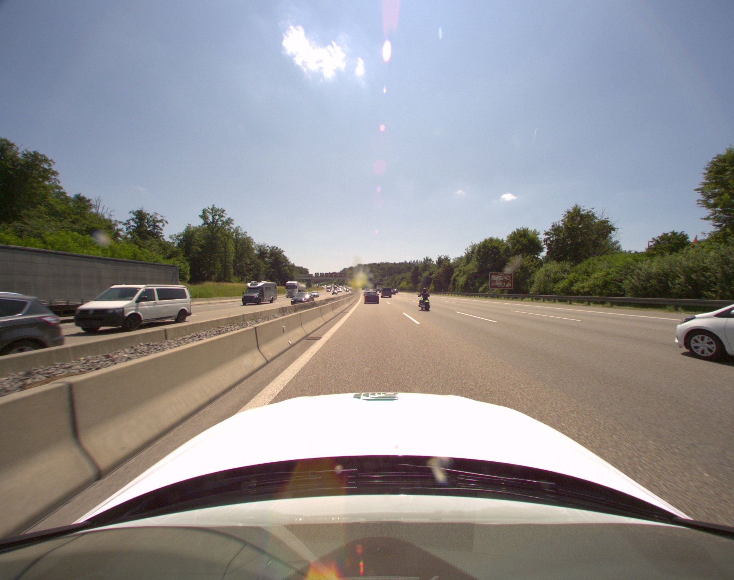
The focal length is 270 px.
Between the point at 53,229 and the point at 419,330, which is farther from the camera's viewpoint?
the point at 53,229

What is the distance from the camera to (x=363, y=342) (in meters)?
7.96

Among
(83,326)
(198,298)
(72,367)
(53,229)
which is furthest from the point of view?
(53,229)

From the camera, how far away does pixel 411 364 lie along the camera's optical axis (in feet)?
18.1

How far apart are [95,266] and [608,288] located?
1586 inches

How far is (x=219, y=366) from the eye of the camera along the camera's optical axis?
4.33m

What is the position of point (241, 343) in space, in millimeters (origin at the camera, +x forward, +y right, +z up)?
(5150, -2439, -1013)

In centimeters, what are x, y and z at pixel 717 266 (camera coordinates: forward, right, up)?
(1748, 2199, 137)

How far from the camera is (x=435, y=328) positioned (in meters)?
10.5

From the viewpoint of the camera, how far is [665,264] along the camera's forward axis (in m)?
20.9

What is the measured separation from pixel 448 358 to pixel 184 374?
15.6 ft

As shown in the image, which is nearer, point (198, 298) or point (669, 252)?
point (198, 298)

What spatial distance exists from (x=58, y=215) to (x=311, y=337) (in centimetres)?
7431

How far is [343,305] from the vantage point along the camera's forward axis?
868 inches

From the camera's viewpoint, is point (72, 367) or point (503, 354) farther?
point (503, 354)

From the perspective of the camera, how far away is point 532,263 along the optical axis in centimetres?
4635

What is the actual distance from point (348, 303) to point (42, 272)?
1967cm

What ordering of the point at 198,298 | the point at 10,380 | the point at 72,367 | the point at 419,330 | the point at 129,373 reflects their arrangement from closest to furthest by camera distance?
the point at 129,373, the point at 10,380, the point at 72,367, the point at 419,330, the point at 198,298

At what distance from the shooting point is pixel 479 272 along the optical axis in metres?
57.8

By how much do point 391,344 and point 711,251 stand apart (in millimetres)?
24464

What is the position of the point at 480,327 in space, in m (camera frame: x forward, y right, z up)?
(10.60, 4.17, -1.47)

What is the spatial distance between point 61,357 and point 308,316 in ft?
22.2

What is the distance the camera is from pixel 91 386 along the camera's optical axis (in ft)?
8.00
